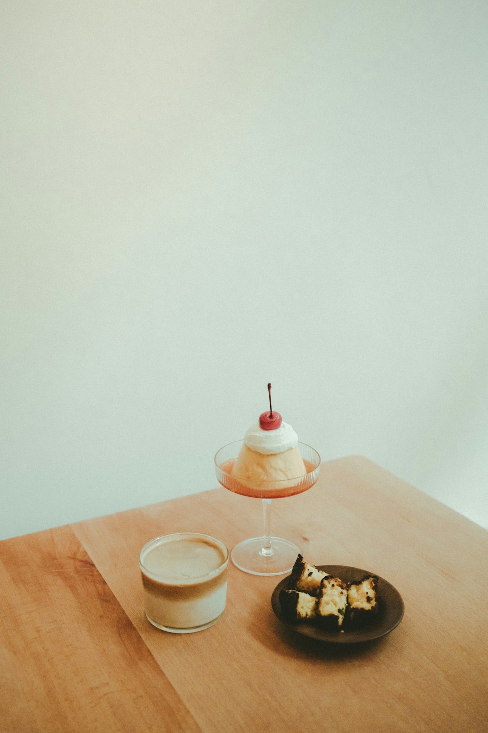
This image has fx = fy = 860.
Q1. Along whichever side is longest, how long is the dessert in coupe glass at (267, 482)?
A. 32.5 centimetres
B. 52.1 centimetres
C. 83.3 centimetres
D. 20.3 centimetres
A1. D

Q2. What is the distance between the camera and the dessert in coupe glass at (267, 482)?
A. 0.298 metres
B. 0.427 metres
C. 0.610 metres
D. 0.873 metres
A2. D

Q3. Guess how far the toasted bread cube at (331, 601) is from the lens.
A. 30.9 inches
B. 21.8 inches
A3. A

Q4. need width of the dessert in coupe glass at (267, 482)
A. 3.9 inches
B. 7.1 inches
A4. A

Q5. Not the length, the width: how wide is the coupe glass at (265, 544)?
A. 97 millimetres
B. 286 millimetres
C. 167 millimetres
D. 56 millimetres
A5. A

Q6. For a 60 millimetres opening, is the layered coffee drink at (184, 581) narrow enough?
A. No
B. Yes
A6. A

